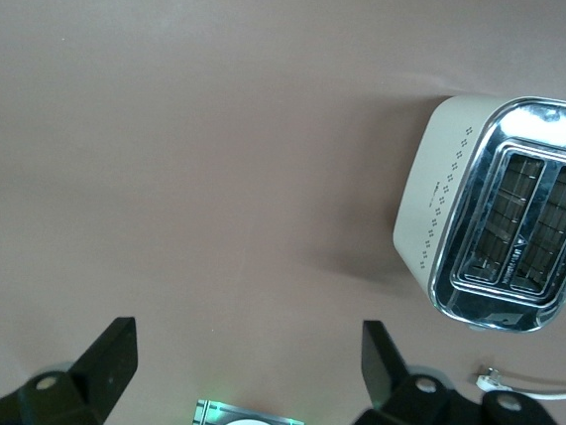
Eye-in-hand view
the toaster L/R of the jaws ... right
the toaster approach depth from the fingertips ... 247 millimeters
